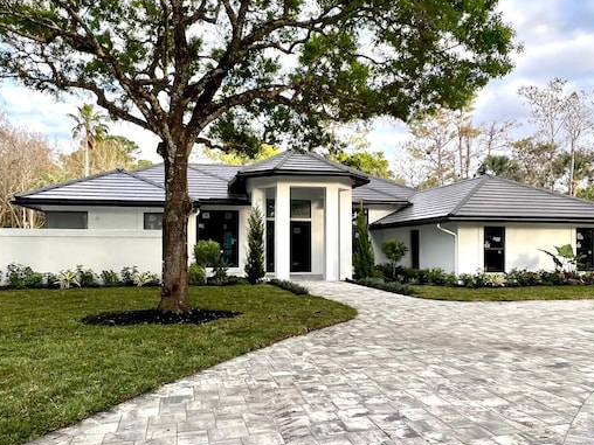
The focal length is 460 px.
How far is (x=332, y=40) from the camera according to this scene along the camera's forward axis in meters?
8.56

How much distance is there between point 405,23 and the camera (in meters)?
7.61

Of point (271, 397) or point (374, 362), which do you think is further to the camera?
point (374, 362)

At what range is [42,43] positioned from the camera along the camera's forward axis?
8.37 meters

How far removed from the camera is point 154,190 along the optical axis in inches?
704

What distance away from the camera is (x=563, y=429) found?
351 cm

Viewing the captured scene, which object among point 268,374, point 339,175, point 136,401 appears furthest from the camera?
point 339,175

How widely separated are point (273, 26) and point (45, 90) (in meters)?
4.85

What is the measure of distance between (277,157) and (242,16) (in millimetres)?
10655

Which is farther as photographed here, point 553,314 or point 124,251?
point 124,251

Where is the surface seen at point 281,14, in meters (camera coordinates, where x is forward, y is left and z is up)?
(9.29, 0.31, 4.11)

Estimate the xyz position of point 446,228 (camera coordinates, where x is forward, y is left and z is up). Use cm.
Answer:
(1670, -544, -22)

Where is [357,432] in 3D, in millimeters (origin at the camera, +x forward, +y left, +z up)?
(3471, -459, -1605)

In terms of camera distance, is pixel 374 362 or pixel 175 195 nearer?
pixel 374 362

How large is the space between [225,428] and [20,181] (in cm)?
3031

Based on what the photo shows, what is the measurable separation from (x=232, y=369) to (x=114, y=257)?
432 inches

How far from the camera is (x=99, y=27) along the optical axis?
31.1 feet

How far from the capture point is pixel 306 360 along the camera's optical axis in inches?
227

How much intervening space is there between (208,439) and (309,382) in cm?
161

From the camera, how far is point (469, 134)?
33.2 metres

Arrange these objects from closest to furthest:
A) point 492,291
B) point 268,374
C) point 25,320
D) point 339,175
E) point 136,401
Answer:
1. point 136,401
2. point 268,374
3. point 25,320
4. point 492,291
5. point 339,175

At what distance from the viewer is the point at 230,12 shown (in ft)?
27.6

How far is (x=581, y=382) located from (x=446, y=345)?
81.3 inches
